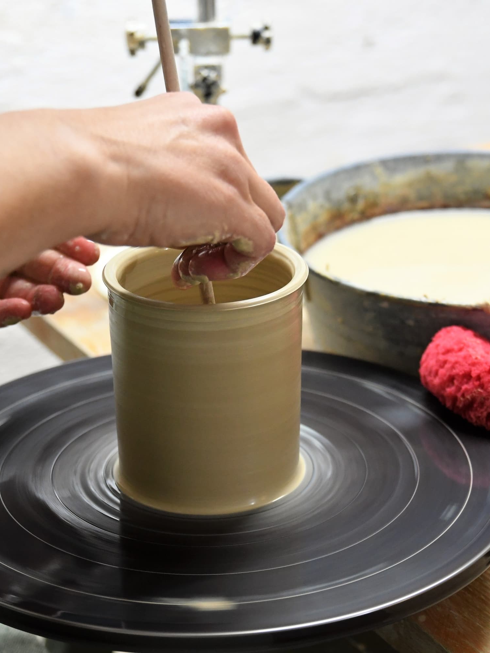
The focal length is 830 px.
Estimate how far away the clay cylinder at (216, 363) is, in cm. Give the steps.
Edges: (174, 249), (174, 512)
Physical span ≈ 21.4 cm
Apparent span = 512 - 249 = 263 px
Depth = focal length · physical span / apparent span = 830 · 21.4 / 263 = 67.5 cm
